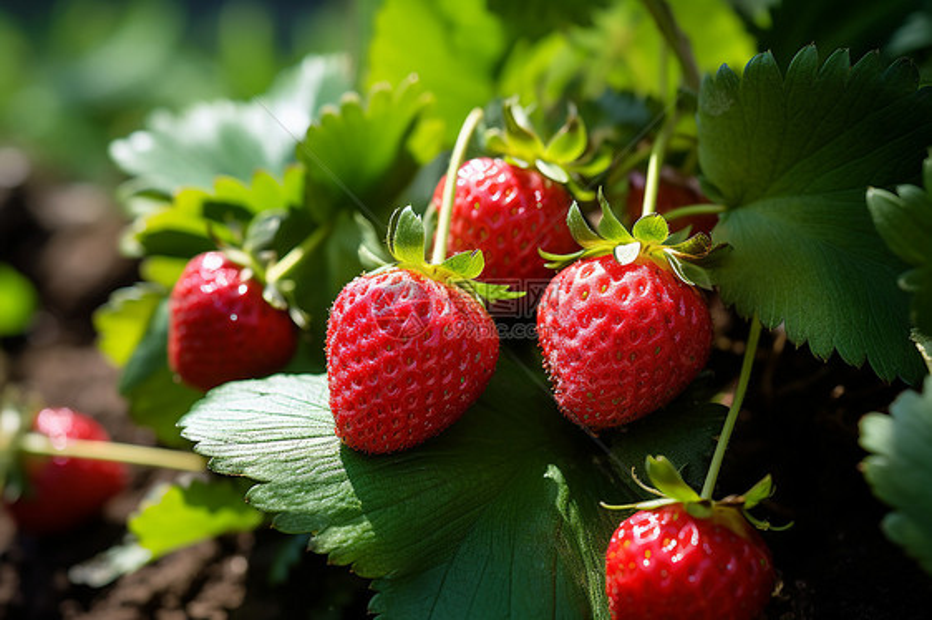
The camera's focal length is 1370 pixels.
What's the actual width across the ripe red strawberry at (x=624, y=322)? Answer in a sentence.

The span of the ripe red strawberry at (x=624, y=322) from edge to edge is 3.0 cm.

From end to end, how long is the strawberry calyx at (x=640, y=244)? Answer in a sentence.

Judging from the image, the strawberry calyx at (x=640, y=244) is about 3.1 cm long.

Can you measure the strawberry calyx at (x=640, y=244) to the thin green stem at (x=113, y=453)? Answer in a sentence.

Measured in 3D, the distance from the strawberry calyx at (x=640, y=244) to the thin green stem at (x=113, y=453) is 17.3 cm.

